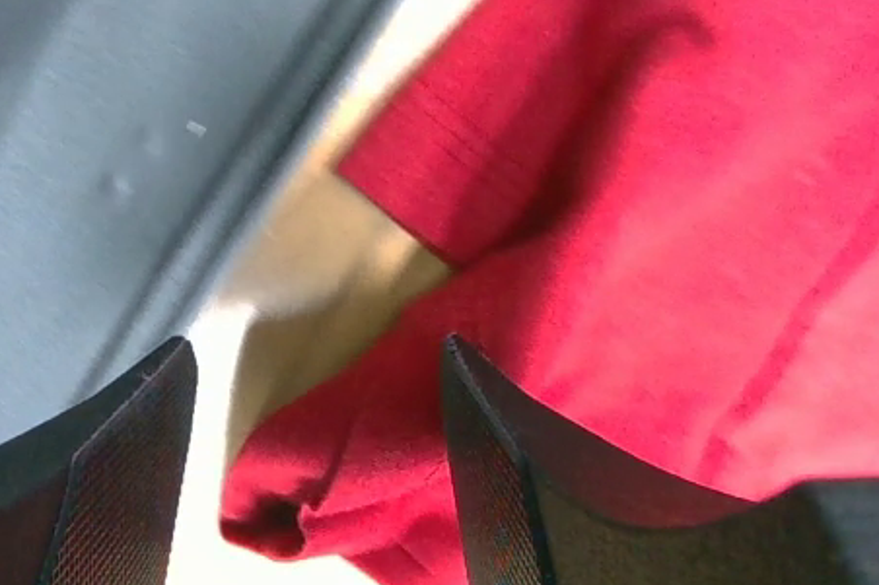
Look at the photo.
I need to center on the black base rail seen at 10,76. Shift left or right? Left
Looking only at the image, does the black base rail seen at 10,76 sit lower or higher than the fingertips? Higher
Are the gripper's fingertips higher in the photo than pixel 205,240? No
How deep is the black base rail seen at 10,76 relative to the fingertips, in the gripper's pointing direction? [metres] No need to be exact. 0.04 m
